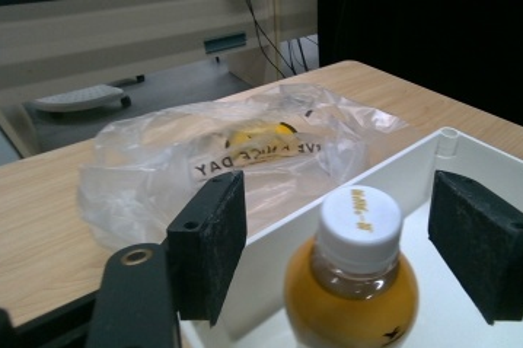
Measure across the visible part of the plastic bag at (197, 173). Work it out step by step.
Real span ≈ 29.0 cm
Endpoints: (77, 199), (388, 134)
Apparent span = √((388 − 77)² + (199 − 134)²) = 318 px
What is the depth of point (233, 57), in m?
2.00
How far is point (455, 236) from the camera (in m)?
0.09
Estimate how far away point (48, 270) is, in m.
0.28
